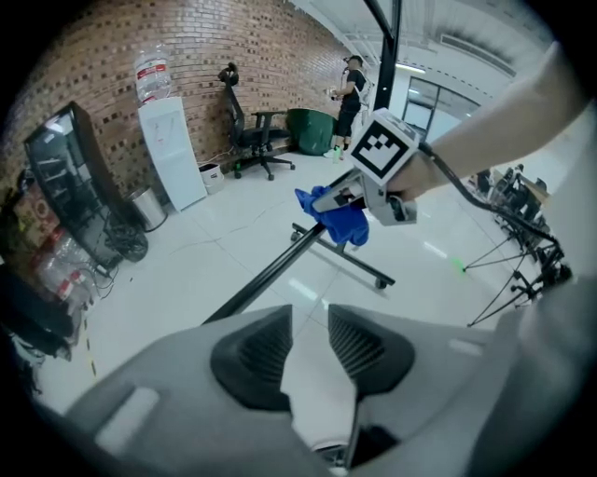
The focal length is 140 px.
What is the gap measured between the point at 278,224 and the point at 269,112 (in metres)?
0.980

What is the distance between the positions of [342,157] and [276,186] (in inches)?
54.11

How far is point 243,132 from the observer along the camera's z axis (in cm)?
100.3

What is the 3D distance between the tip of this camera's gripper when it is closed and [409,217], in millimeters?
198

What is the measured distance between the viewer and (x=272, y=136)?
3.670ft

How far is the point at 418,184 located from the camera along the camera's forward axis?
15.3 centimetres

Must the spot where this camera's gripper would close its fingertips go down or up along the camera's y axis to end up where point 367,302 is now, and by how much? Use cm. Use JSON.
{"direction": "down", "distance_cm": 22.2}

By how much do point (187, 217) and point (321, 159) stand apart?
69.01 inches

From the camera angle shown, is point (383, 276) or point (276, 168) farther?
point (276, 168)

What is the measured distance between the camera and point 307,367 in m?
0.363

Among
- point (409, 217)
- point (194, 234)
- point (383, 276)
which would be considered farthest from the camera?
point (194, 234)

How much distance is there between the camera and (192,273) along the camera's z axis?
56.1 centimetres

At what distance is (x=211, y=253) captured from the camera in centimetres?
64.9

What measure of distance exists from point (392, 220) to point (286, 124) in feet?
7.862

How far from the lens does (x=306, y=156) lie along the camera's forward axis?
6.259 ft

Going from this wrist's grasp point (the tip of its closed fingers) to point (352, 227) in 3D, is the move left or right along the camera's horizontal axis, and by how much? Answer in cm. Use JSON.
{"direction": "right", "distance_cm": 7.8}

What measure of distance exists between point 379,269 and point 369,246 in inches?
6.13

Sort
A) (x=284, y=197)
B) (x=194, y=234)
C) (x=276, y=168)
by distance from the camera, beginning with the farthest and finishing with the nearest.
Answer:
(x=276, y=168)
(x=284, y=197)
(x=194, y=234)

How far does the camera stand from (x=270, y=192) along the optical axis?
1095 mm

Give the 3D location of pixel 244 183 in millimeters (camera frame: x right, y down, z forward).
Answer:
(-554, -486, 1200)

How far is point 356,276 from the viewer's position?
61.3 cm

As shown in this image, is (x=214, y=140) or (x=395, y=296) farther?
(x=214, y=140)

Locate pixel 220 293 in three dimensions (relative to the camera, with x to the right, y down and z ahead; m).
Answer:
(-0.353, 0.238, 0.516)

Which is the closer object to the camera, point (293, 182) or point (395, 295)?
point (395, 295)

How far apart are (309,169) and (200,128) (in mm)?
1213

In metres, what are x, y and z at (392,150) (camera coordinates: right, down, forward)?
(0.092, -0.091, 0.121)

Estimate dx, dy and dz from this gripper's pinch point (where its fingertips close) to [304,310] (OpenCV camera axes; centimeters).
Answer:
(-0.9, 23.0, 39.0)
